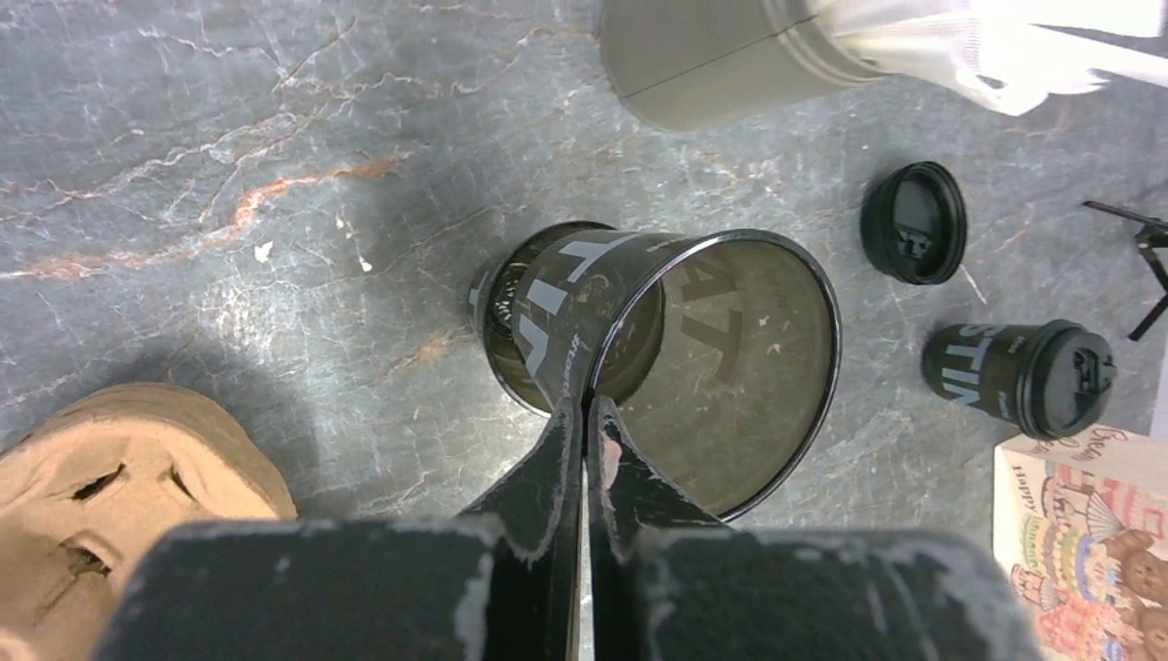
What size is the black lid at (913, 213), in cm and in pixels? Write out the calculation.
Physical span ≈ 8.8 cm
Opposite edges: (913, 164), (913, 282)
Span in pixels = 282 − 164 = 118 px
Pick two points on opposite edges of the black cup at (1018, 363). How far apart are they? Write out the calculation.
Physical span ≈ 7.8 cm
Opposite edges: (1016, 325), (1022, 430)
Span in pixels = √((1022 − 1016)² + (430 − 325)²) = 105 px
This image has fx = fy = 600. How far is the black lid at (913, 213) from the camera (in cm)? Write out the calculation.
Depth = focal length × physical span ÷ span in pixels = 600 × 8.8 ÷ 118 = 44.7 cm
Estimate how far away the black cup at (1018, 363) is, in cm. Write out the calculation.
Depth = focal length × physical span ÷ span in pixels = 600 × 7.8 ÷ 105 = 44.6 cm
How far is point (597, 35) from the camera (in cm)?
34.5
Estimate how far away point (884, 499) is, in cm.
51.0
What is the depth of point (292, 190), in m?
0.29
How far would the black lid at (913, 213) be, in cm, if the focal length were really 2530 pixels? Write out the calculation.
Depth = focal length × physical span ÷ span in pixels = 2530 × 8.8 ÷ 118 = 188.7 cm
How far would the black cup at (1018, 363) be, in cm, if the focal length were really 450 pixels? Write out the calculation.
Depth = focal length × physical span ÷ span in pixels = 450 × 7.8 ÷ 105 = 33.4 cm
